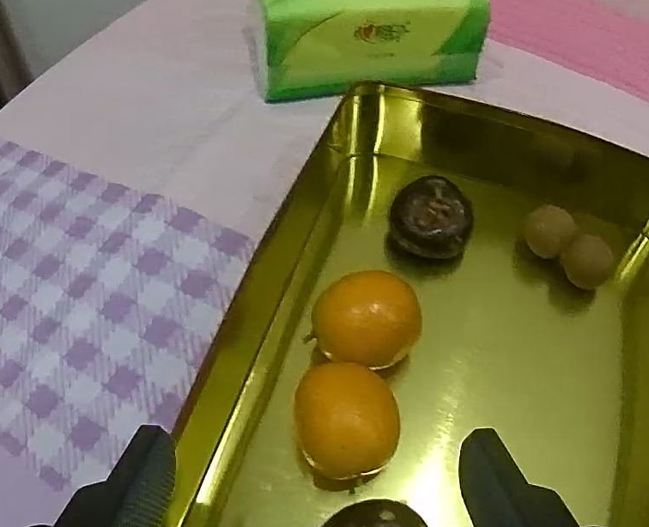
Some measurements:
Prompt: How far away from the viewer does the green tissue pack at (367,25) sit? Report lengths in centimeters.
Response: 27.1

Prompt: Judging from the image, how far is the spot at pixel (556,16) from the green tissue pack at (367,25)? Report lengths in centimeters.
Response: 22.4

Prompt: From the camera's point of view, is the spot at pixel (511,403) or the spot at pixel (303,43) farther away?
Response: spot at pixel (303,43)

